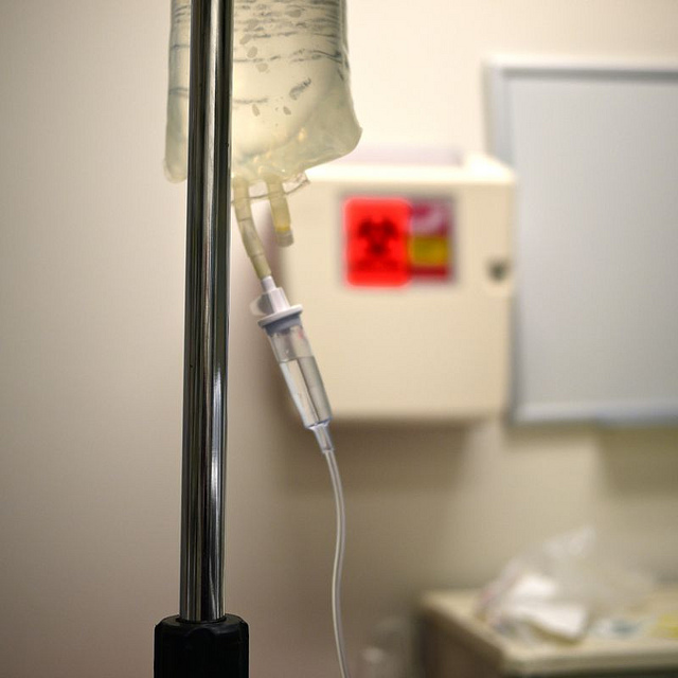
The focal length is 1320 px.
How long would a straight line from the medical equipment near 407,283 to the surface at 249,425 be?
0.26 metres

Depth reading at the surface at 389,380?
1.58 metres

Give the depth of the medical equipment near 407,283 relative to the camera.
1.59 metres

